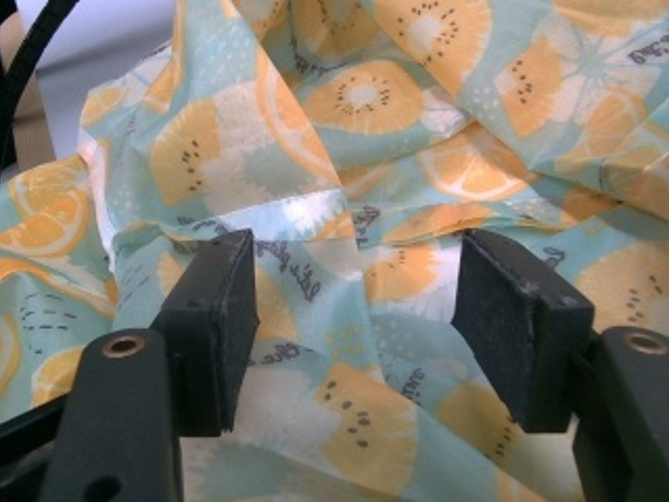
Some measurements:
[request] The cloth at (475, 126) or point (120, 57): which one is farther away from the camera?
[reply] point (120, 57)
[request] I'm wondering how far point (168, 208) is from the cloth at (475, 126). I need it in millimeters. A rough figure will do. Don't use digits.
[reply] one hundred eight millimetres
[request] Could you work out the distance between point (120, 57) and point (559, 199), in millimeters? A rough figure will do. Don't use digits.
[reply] two hundred sixty-two millimetres
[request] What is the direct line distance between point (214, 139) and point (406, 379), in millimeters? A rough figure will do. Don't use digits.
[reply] ninety-one millimetres
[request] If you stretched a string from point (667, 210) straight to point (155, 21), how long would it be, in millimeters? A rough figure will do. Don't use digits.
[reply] two hundred ninety-seven millimetres
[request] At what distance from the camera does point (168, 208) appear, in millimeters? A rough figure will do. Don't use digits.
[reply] one hundred forty-five millimetres
